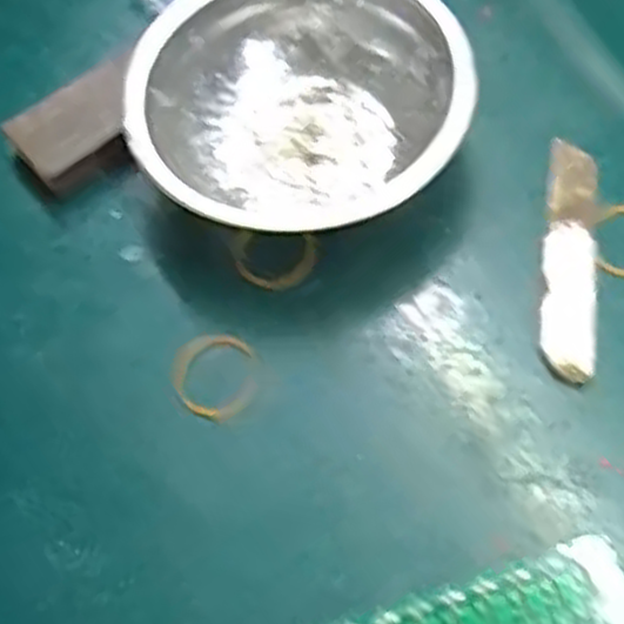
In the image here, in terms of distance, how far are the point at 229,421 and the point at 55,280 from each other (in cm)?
9.3

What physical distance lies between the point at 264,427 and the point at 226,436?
14 millimetres

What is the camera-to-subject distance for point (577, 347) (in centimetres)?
32.0

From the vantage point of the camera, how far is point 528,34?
38.8 cm

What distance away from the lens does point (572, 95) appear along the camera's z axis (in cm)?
37.4

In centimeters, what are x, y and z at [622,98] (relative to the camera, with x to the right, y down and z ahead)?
(12.9, -8.9, 37.1)

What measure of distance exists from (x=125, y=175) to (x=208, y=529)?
0.149 meters

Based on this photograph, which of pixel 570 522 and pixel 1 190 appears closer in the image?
pixel 570 522

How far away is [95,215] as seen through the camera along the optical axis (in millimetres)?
374

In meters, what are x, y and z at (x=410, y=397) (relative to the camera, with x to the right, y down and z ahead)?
(0.036, 0.031, 0.326)

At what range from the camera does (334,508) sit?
311mm

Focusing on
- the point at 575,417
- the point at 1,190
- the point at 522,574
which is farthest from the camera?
the point at 1,190

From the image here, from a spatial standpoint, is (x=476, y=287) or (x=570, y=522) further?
(x=476, y=287)

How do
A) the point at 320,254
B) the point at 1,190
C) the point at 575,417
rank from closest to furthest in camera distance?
the point at 575,417 → the point at 320,254 → the point at 1,190

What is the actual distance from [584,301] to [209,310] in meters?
0.141

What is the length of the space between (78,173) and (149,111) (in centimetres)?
4.1

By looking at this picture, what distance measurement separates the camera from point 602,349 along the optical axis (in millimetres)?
322

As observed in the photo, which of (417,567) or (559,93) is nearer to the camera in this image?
(417,567)

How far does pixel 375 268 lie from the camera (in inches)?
13.85

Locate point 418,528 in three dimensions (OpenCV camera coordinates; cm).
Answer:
(3.6, 7.2, 30.3)

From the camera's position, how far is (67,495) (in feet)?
1.065

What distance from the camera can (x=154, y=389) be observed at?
1.105 ft

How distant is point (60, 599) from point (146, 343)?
94 mm
